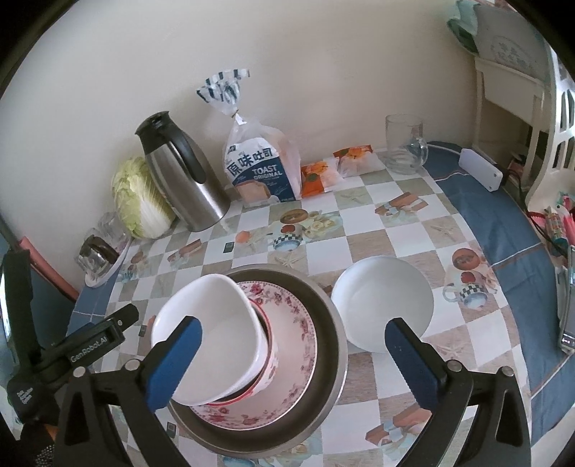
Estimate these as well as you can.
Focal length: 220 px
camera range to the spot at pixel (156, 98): 0.357 m
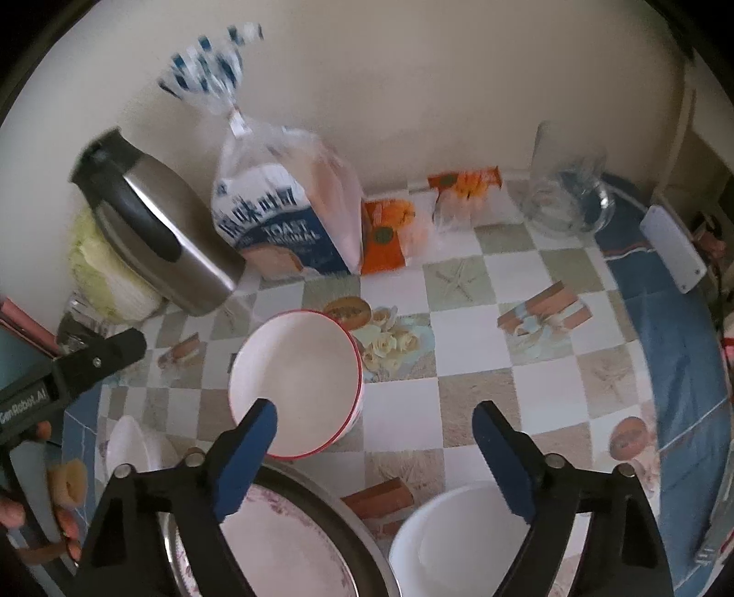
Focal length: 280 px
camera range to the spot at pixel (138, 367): 0.332 m
